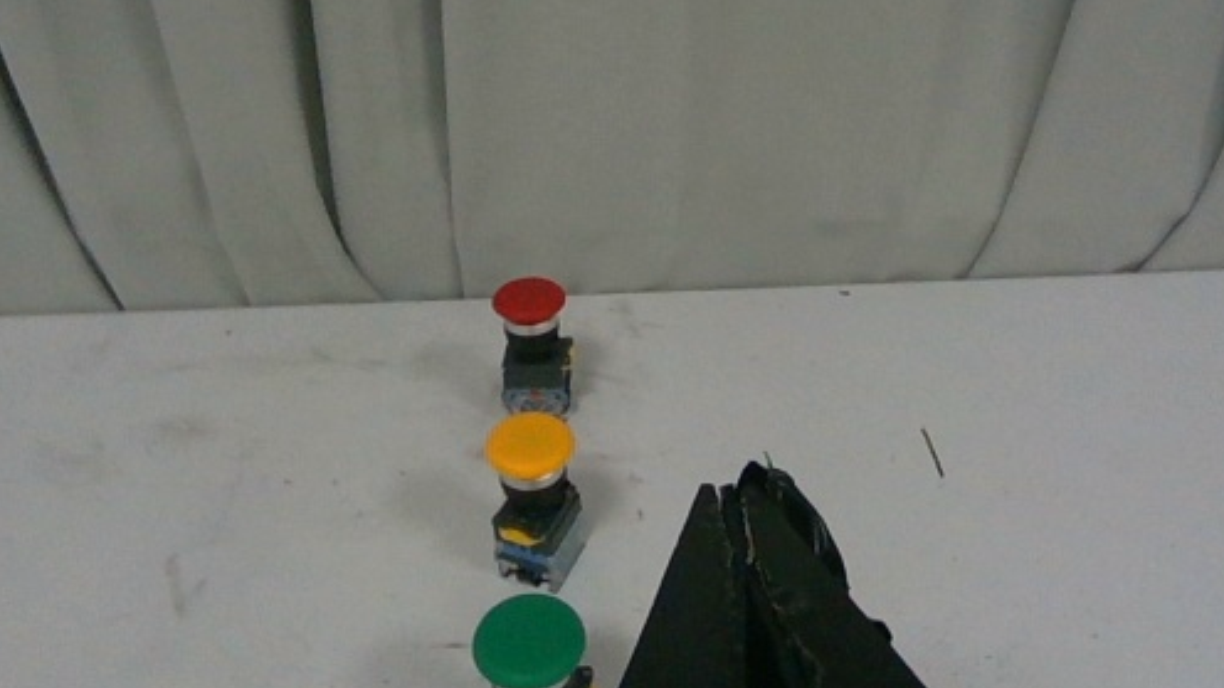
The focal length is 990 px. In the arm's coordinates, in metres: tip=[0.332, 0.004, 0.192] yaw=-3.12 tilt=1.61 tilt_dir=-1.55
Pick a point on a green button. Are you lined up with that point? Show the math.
Green button: at (526, 679)
Going straight down, the gripper lands: below the picture
Offset right in the picture ≈ -0.041 m
Offset up in the picture ≈ 0.143 m
Picture right, in the arm's axes = (cos(yaw), sin(yaw)) = (cos(-3.12), sin(-3.12)) = (-1.000, -0.022)
Picture up, in the arm's axes = (-sin(yaw), cos(yaw)) = (0.022, -1.000)
Move = offset right · picture right + offset up · picture up = -0.041 · (-1.000, -0.022) + 0.143 · (0.022, -1.000) = (0.044, -0.142) m
Goal = tip + move = (0.332, 0.004) + (0.044, -0.142) = (0.376, -0.138) m
Length of the move = √(0.044² + (-0.142)²) = 0.149 m
Lined up (within 0.02 m)? 0.149 ≥ 0.02, so no
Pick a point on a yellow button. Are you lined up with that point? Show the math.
Yellow button: at (536, 494)
Going straight down, the gripper lands: below the picture
Offset right in the picture ≈ -0.047 m
Offset up in the picture ≈ 0.253 m
Picture right, in the arm's axes = (cos(yaw), sin(yaw)) = (cos(-3.12), sin(-3.12)) = (-1.000, -0.022)
Picture up, in the arm's axes = (-sin(yaw), cos(yaw)) = (0.022, -1.000)
Move = offset right · picture right + offset up · picture up = -0.047 · (-1.000, -0.022) + 0.253 · (0.022, -1.000) = (0.053, -0.252) m
Goal = tip + move = (0.332, 0.004) + (0.053, -0.252) = (0.385, -0.248) m
Length of the move = √(0.053² + (-0.252)²) = 0.258 m
Lined up (within 0.02 m)? 0.258 ≥ 0.02, so no
